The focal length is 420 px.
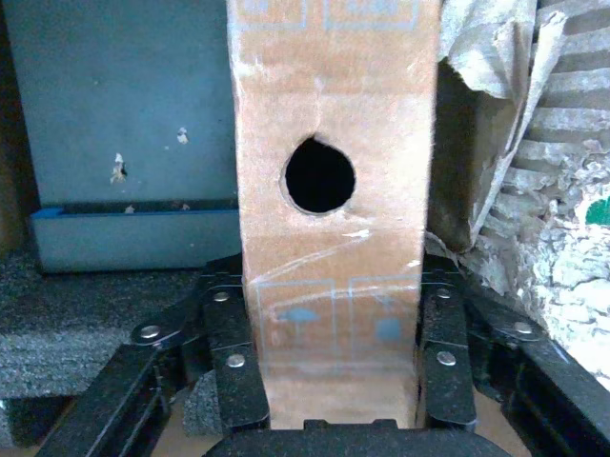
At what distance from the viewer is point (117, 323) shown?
0.682 ft

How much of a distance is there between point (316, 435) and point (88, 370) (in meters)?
0.178

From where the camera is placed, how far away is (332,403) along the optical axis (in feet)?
0.396

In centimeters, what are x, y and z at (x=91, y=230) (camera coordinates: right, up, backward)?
(-13.4, -0.1, -25.9)

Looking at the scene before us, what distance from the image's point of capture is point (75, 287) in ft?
0.788

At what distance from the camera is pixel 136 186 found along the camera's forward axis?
26.8 cm

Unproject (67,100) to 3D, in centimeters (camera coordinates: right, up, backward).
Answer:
(-14.4, 7.8, -25.0)

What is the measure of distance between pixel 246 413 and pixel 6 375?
0.619 ft

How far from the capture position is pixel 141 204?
0.271 meters

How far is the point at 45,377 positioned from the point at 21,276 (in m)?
0.078

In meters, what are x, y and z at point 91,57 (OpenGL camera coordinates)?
(-0.126, 0.101, -0.244)

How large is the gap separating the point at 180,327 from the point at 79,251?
7.41 inches

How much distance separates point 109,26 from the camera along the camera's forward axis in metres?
0.240

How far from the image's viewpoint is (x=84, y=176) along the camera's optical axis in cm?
26.3

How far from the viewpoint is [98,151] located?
0.260m

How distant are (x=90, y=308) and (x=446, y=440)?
0.204 m

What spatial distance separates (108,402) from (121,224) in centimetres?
19.7

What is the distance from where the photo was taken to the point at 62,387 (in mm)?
206
